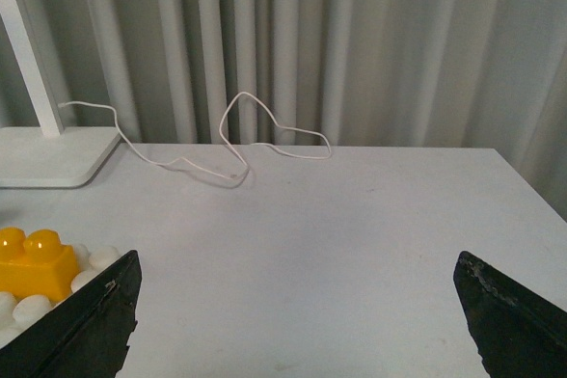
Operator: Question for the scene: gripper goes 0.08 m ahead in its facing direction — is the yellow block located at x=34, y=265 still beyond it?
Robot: Yes
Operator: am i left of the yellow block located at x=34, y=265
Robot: No
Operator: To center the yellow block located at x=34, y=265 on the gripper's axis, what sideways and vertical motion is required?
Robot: 0.185 m left, then 0.142 m down
